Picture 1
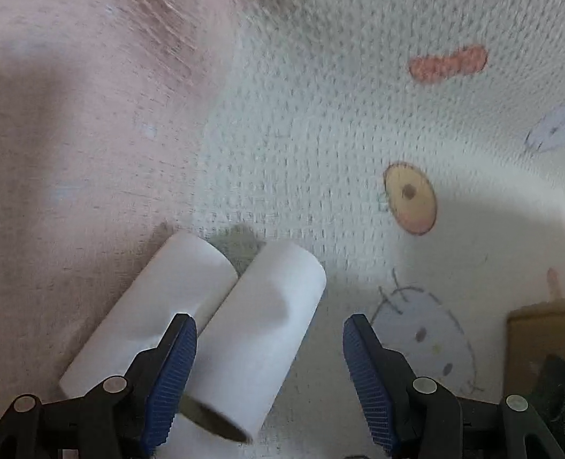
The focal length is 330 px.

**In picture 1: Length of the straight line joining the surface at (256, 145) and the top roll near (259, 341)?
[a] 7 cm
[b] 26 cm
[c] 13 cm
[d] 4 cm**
[c] 13 cm

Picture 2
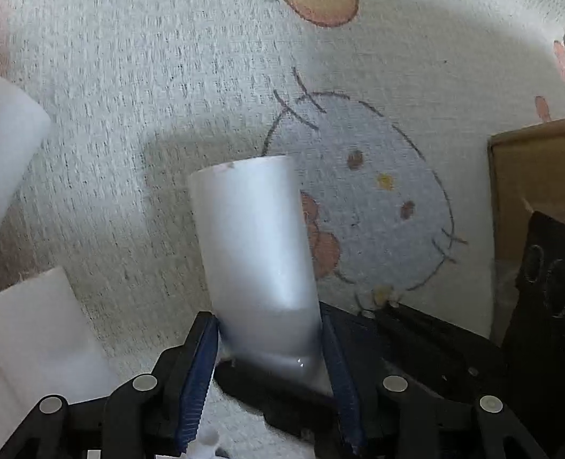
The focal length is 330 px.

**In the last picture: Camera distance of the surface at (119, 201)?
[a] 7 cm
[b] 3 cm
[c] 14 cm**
[c] 14 cm

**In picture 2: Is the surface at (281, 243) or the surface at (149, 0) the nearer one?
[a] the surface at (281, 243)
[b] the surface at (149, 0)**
[a] the surface at (281, 243)

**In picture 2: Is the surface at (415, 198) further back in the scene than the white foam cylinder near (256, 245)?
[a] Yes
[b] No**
[a] Yes

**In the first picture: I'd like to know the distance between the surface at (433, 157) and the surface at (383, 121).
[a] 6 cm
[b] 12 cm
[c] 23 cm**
[a] 6 cm

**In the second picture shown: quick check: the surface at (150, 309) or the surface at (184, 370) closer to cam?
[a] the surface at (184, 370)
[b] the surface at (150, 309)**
[a] the surface at (184, 370)

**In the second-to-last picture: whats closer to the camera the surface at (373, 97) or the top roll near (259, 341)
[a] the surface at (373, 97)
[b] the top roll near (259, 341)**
[b] the top roll near (259, 341)

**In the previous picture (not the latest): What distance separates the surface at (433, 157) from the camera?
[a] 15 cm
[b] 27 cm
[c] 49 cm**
[b] 27 cm

